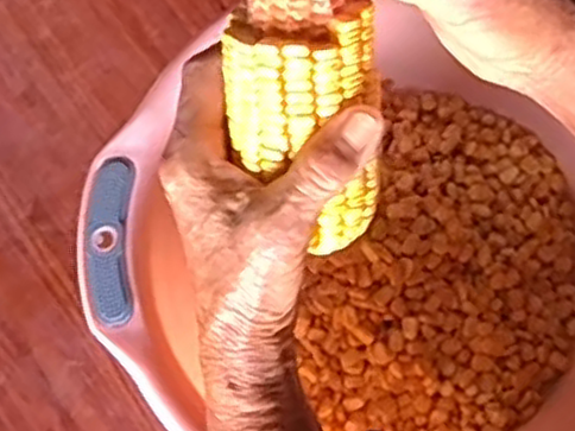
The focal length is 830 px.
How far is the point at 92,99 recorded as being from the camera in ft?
1.828

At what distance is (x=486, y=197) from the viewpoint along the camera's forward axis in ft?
1.598

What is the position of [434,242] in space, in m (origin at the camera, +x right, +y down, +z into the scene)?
(0.084, 0.016, 0.471)

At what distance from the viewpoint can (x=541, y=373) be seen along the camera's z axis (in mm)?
463

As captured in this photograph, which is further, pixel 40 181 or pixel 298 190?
pixel 40 181

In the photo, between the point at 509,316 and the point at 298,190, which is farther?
the point at 509,316

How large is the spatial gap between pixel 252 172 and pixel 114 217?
0.422 ft

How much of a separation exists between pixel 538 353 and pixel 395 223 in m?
0.110

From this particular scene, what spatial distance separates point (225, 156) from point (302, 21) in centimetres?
6.4

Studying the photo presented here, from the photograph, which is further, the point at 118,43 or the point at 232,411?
the point at 118,43

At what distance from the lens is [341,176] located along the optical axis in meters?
0.299

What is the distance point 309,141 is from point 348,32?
1.62 inches

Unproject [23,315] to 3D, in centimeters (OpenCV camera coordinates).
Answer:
(-16.2, 6.2, 51.6)

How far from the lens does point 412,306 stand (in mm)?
473

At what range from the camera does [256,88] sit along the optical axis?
0.303 metres

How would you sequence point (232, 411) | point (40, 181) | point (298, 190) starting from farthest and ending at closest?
point (40, 181), point (232, 411), point (298, 190)

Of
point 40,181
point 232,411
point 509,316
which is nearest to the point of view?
point 232,411

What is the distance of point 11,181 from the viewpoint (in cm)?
54.2

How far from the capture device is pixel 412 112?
0.517m

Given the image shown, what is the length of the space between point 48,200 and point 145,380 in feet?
0.605

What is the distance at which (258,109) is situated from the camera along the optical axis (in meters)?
0.309

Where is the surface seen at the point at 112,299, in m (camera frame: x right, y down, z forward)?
(-0.086, 0.042, 0.413)

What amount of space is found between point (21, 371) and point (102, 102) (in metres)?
0.180
